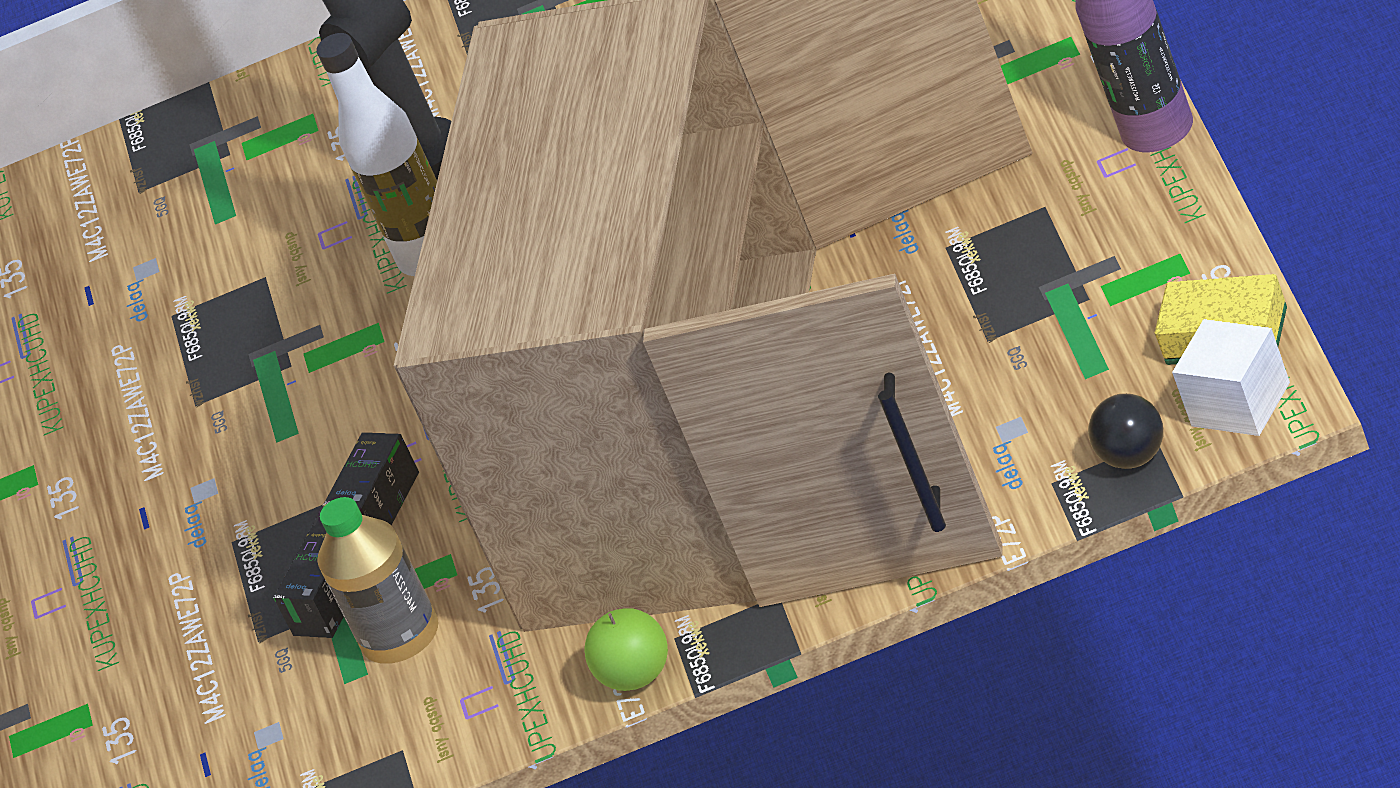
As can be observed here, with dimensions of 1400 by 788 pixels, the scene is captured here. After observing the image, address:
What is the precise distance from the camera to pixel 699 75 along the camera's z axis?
4.518 m

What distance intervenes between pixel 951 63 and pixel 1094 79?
0.174m

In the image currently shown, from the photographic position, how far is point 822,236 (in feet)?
15.196

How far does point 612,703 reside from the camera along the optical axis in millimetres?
4333

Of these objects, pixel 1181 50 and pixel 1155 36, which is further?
pixel 1181 50

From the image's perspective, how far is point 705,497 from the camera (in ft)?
14.086

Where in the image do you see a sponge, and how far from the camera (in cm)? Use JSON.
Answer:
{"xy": [1217, 305], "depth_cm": 438.8}

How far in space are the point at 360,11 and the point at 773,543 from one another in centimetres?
69.5

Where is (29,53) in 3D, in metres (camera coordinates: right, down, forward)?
(-0.584, -0.297, 5.011)

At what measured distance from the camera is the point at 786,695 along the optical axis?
17.628 ft

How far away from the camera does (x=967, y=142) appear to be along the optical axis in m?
4.615

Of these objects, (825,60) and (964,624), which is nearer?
(825,60)

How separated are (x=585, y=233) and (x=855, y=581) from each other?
0.334 m

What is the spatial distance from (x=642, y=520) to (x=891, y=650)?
3.563 ft

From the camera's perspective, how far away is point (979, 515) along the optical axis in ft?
14.050

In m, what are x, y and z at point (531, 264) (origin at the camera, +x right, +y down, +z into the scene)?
(-0.125, -0.096, 4.278)

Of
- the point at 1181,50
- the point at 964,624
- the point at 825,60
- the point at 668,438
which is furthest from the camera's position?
the point at 1181,50

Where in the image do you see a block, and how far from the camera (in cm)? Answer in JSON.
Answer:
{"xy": [1231, 377], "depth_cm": 429.1}

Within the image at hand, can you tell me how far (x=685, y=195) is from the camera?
4.507 metres
